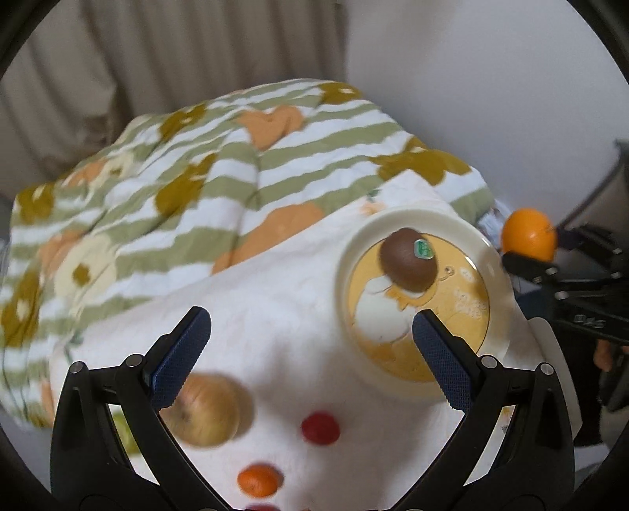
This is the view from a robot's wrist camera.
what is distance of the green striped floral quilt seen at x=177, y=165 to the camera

62.8 centimeters

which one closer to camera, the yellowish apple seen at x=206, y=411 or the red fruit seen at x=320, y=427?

the yellowish apple

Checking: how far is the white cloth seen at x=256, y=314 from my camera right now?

22.7 centimeters

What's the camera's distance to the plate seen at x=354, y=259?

23.9 centimeters

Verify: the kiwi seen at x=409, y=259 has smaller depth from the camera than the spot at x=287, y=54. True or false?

true

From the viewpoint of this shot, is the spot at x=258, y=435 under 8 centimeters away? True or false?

false

